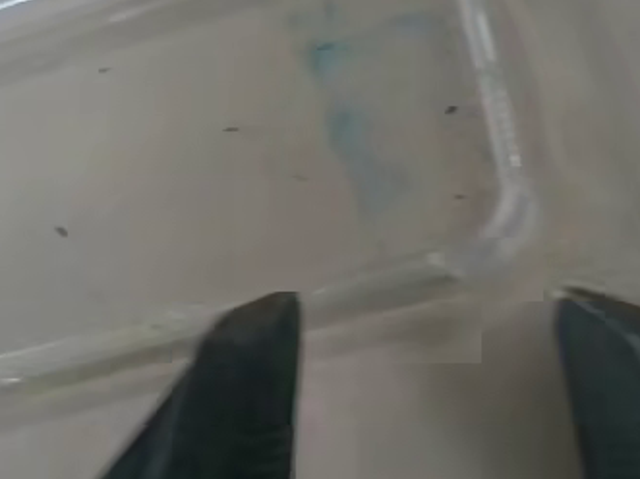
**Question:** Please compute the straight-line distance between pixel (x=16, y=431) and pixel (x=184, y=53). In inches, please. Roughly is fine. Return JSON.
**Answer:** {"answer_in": 3}

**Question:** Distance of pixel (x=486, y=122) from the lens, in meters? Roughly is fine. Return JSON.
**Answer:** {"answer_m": 0.11}

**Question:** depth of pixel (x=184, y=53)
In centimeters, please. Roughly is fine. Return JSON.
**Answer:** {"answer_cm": 13}

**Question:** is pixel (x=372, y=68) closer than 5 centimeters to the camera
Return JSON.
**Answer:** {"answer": false}

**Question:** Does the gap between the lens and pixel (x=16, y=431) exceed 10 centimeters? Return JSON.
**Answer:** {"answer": true}

